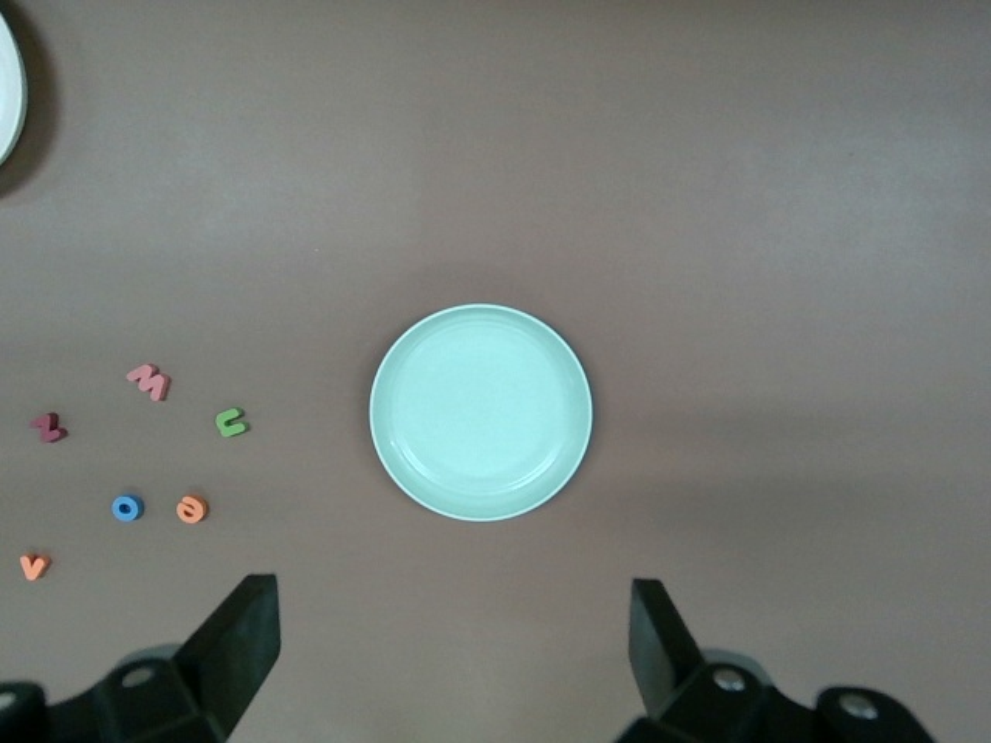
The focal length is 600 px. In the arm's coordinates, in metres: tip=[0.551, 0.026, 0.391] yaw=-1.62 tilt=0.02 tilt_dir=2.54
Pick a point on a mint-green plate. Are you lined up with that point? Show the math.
Mint-green plate: at (480, 390)
Spot straight below the gripper: (488, 380)
Offset right in the image ~ -0.008 m
Offset up in the image ~ -0.008 m
Image right, in the arm's axes = (cos(yaw), sin(yaw)) = (cos(-1.62), sin(-1.62)) = (-0.049, -0.999)
Image up, in the arm's axes = (-sin(yaw), cos(yaw)) = (0.999, -0.049)
Move = offset right * image right + offset up * image up = -0.008 * (-0.049, -0.999) + (-0.008) * (0.999, -0.049) = (-0.008, 0.008) m
Goal = tip + move = (0.551, 0.026) + (-0.008, 0.008) = (0.543, 0.034) m
Distance to move = sqrt((-0.008)**2 + 0.008**2) = 0.011 m
Lined up (within 0.02 m)? 0.011 < 0.02, so yes
